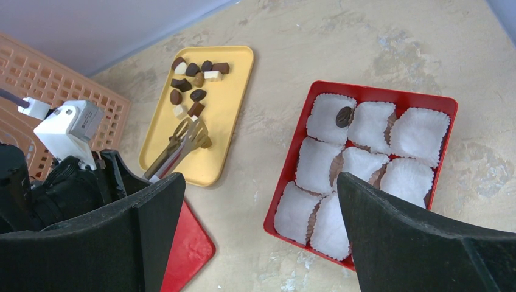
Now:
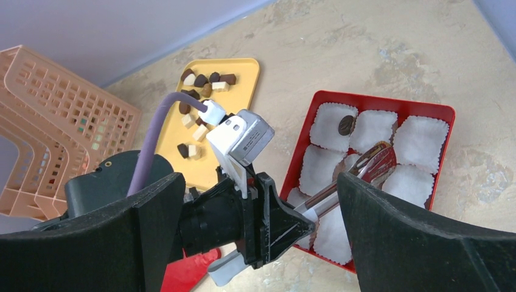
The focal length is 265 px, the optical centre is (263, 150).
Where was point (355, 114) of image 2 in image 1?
[353, 106]
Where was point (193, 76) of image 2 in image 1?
[185, 64]
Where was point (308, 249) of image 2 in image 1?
[304, 245]
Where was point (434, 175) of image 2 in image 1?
[434, 169]
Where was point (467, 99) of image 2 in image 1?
[468, 90]
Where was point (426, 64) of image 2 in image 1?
[427, 54]
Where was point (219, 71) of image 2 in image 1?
[212, 59]
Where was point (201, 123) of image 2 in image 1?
[194, 114]
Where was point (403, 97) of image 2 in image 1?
[402, 87]
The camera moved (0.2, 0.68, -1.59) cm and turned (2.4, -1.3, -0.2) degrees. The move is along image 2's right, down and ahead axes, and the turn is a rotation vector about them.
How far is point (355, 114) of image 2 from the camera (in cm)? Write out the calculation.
Match in image 1: (353, 106)
Lens distortion: small
Corrected for the turn = (353, 106) rotated by (-2.4, 1.3, 0.2) degrees = (359, 117)
Disparity in x = 359 - 355 = 4 px, too small to triangulate
Depth by eye ≈ 44.2 cm
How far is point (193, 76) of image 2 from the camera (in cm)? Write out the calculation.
Match in image 1: (185, 64)
Lens distortion: small
Corrected for the turn = (185, 64) rotated by (-2.4, 1.3, 0.2) degrees = (193, 76)
Disparity in x = 193 - 193 = 0 px, too small to triangulate
Depth by eye ≈ 63.2 cm
